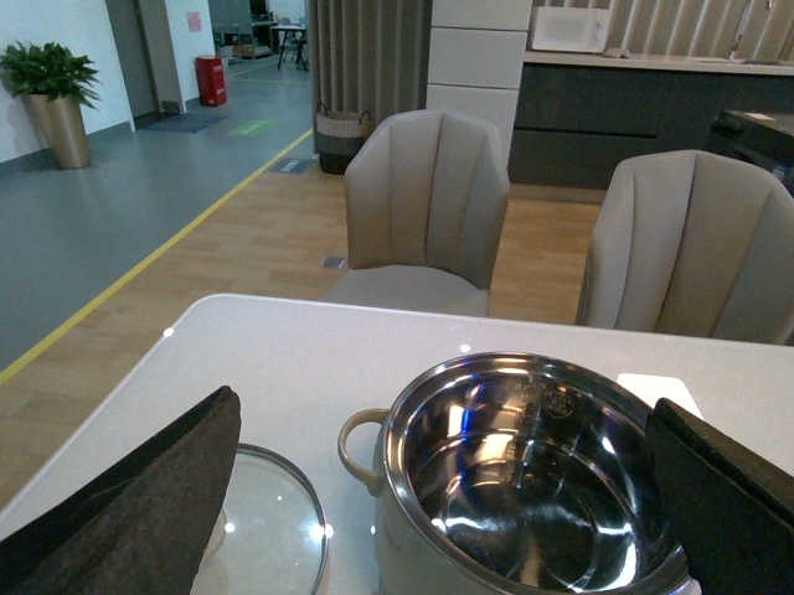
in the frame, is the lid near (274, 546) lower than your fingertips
yes

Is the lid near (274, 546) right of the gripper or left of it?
left

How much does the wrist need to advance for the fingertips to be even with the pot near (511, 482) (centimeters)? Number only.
24.2

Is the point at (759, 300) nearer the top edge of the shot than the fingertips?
yes

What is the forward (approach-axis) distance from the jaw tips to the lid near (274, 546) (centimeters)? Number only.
20.5

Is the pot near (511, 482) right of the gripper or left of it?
right

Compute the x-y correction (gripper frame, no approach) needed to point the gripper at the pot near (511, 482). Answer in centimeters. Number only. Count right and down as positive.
[10.1, 31.0]

